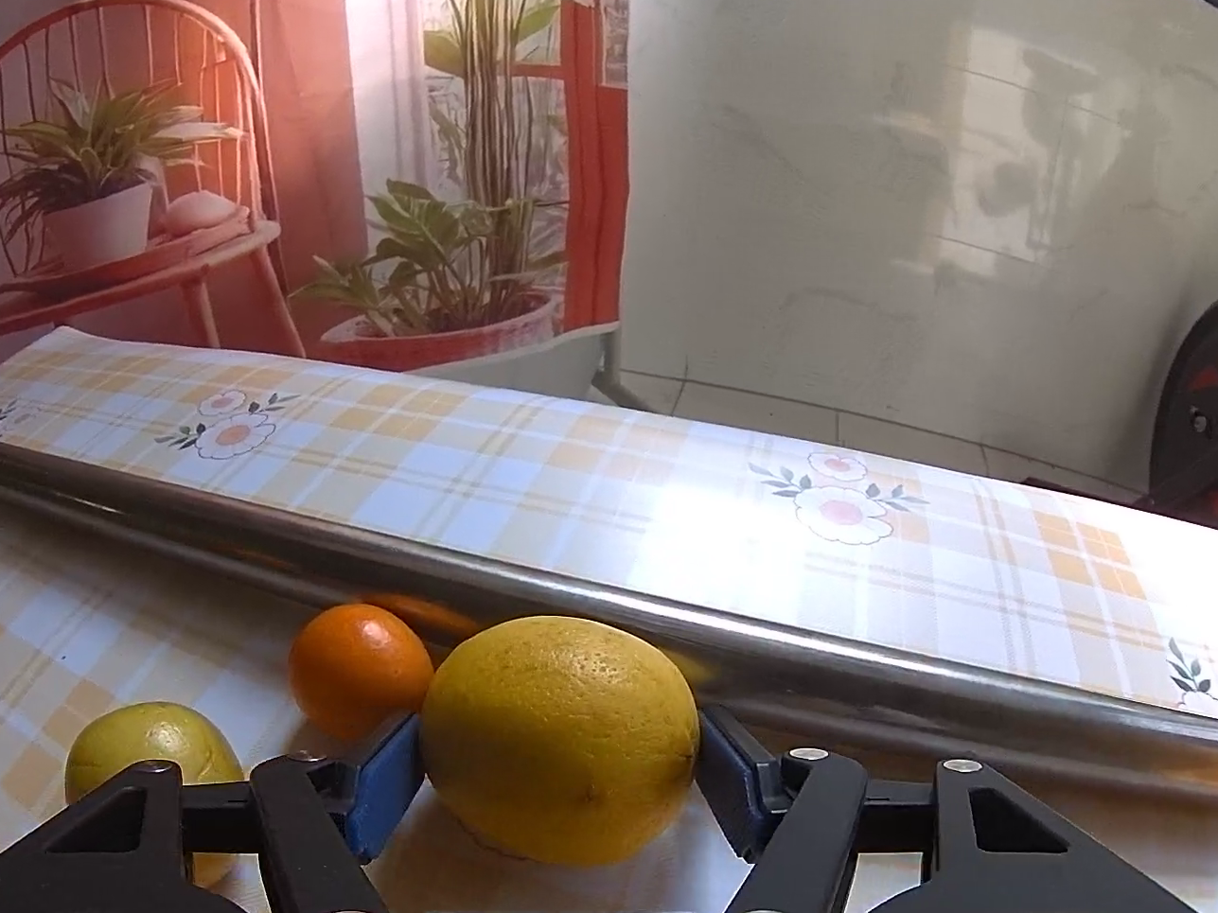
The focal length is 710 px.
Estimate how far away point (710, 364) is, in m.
1.267
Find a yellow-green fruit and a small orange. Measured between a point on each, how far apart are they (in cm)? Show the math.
Yellow-green fruit: pixel (556, 729), depth ≈ 12.0 cm
Small orange: pixel (357, 665), depth ≈ 16.6 cm
Difference across the image ≈ 4.9 cm
Depth difference = 16.6 - 12.0 = 4.6 cm
Straight-line distance = sqrt(difference across the image^2 + depth difference^2) = sqrt(4.9^2 + 4.6^2) = 6.7 cm
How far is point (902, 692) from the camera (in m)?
0.161
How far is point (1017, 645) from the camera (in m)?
0.200
